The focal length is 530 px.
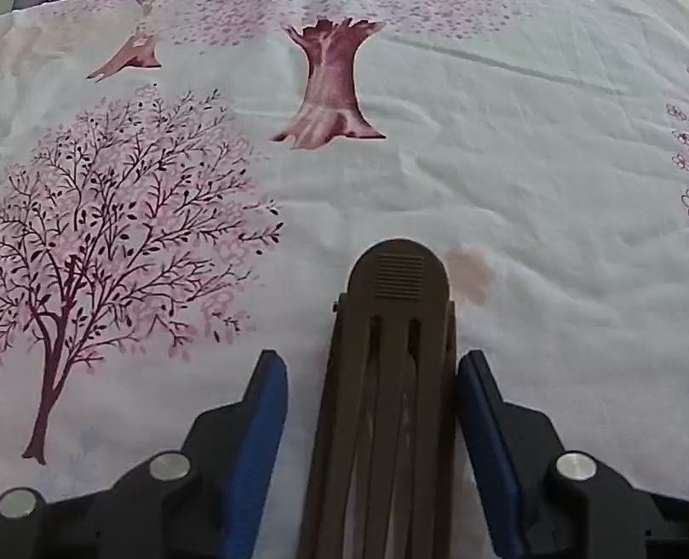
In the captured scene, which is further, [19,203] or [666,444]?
[19,203]

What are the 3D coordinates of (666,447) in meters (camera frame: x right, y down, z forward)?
(0.082, 0.045, 0.111)

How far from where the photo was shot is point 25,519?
60mm

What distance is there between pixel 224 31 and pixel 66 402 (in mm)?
187

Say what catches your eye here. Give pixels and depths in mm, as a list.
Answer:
- brown slotted hair clip (375, 474): 99 mm
- floral bedspread (460, 134): 179 mm

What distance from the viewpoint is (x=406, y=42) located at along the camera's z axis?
8.52 inches

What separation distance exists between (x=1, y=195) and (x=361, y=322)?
0.155 m

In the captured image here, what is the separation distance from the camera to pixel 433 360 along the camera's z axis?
0.110m

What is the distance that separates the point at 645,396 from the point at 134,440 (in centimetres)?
13.1

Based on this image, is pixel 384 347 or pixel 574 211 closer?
pixel 384 347

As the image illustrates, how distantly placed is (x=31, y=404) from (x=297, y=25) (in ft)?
0.655

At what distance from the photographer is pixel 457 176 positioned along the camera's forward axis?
167 mm

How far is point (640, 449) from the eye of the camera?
11.2 cm

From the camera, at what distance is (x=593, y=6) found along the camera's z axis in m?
0.247

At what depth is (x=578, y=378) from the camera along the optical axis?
0.409 ft

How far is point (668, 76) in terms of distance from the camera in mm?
206

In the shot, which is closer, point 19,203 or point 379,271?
point 379,271

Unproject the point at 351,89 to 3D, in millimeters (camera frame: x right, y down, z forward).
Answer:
(2, -74, 196)
